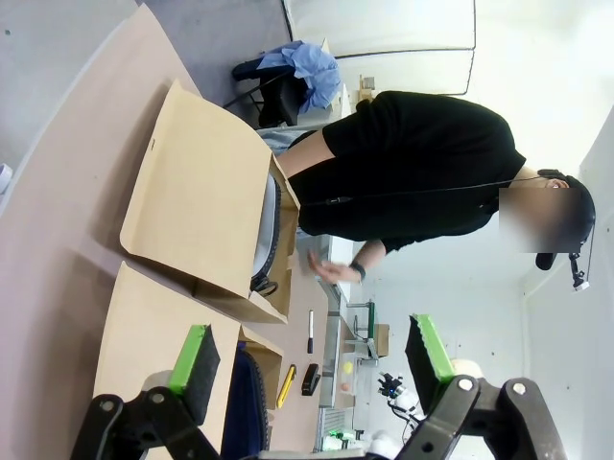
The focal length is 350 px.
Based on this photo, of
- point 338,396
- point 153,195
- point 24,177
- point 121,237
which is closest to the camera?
point 24,177

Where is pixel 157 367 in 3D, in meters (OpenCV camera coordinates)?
(-0.141, 0.125, 0.291)

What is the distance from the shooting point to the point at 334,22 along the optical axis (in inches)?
123.30

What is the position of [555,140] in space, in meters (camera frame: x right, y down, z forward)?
(2.761, -1.054, 3.061)

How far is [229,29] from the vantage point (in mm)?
2073

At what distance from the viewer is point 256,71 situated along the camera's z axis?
211.2cm

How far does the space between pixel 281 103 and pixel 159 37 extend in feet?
5.56

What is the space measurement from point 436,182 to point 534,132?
331.7 centimetres

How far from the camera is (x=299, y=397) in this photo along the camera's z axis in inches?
36.30

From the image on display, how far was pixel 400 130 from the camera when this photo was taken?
759 millimetres

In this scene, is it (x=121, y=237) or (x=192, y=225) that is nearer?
(x=121, y=237)

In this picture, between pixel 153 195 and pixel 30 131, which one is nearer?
pixel 30 131

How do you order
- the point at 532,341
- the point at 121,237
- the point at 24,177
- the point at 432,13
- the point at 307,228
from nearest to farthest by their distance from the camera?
1. the point at 24,177
2. the point at 121,237
3. the point at 307,228
4. the point at 432,13
5. the point at 532,341

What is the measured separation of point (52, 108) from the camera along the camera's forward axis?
0.786 feet

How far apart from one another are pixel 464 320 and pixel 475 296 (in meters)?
0.38

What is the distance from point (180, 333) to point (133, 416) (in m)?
0.25

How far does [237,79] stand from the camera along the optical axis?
216.6cm

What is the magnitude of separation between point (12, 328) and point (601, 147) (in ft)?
14.06

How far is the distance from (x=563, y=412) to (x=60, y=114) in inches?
162.32

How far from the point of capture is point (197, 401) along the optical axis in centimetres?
10.6

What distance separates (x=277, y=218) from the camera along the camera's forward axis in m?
0.54

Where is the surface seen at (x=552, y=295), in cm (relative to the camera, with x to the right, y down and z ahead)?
(290.7, 71.8, 336.8)
